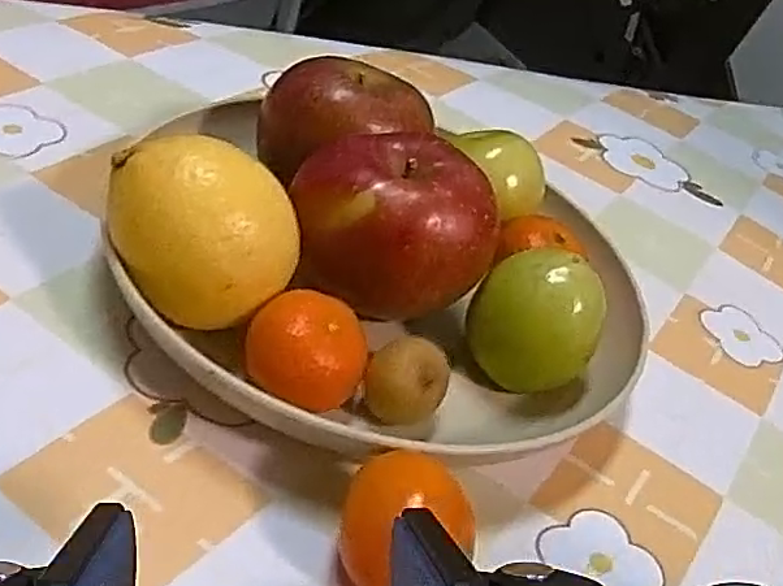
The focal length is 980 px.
In a horizontally flipped print of this photo, which half, right or left, should you tell a friend to check for the lemon at <203, 231>? Answer: Right.
To shove the beige plate at <614, 390> toward the middle of the image, which side of it do you press on, right or left? Answer: Right.
Is the strip of image to the left of the beige plate at <614, 390> wider than the strip to its right? Answer: Yes.
